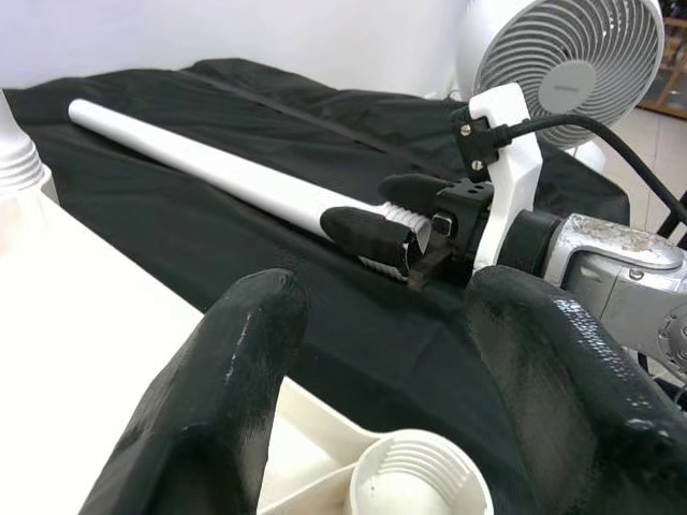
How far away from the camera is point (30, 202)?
27.1 centimetres

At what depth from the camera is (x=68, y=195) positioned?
337mm

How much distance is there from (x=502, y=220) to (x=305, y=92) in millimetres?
408

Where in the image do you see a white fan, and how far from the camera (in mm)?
[569,64], 557 mm

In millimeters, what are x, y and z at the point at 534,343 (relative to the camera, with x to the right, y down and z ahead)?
(31, 14, 72)

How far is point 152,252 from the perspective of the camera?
0.970ft

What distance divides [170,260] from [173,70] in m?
0.38

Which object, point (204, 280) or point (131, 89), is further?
point (131, 89)

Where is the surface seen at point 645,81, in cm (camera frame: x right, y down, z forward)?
(38.9, -23.4, 56.5)

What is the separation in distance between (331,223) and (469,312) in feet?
0.66

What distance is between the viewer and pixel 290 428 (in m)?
0.21

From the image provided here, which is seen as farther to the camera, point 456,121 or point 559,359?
point 456,121

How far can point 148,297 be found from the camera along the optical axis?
0.25m

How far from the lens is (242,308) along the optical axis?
0.246 ft

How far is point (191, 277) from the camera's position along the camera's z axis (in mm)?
280

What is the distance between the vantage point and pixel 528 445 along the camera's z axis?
73mm

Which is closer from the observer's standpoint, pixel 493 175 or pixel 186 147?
pixel 493 175

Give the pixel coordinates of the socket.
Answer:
[421,481]

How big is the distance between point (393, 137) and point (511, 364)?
435mm
